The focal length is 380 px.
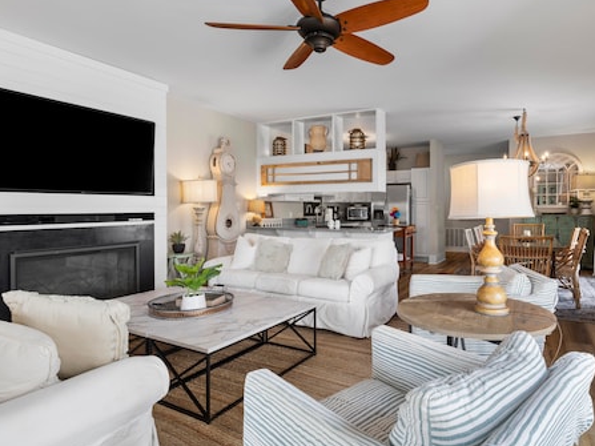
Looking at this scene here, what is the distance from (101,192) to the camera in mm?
4085

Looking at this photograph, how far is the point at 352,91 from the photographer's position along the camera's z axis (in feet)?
14.6

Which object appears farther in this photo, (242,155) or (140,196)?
(242,155)

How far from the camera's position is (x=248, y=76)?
410 centimetres

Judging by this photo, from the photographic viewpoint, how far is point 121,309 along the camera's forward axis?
1631 mm

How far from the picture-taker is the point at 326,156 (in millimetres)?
5576

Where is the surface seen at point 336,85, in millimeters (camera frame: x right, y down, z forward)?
(459, -1577, 4271)

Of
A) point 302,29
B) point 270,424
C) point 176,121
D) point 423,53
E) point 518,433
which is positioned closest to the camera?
point 518,433

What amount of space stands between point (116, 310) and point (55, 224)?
2580 millimetres

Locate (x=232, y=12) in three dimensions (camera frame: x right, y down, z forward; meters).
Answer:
(-0.46, -1.53, 2.77)

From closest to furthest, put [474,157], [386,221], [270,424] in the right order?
[270,424] < [386,221] < [474,157]

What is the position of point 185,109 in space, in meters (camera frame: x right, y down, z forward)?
(-1.45, -1.51, 5.23)

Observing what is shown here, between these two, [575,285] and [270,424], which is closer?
[270,424]

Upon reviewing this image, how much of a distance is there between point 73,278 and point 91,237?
40 cm

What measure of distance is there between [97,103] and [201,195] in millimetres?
1530

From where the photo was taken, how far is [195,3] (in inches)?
106

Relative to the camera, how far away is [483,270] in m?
1.75

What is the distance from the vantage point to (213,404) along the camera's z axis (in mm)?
2389

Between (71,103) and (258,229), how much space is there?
293 cm

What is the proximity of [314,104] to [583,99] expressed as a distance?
11.5 feet

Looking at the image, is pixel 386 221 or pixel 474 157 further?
pixel 474 157

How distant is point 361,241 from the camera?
3867 mm

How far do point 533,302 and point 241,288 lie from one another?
9.12 ft
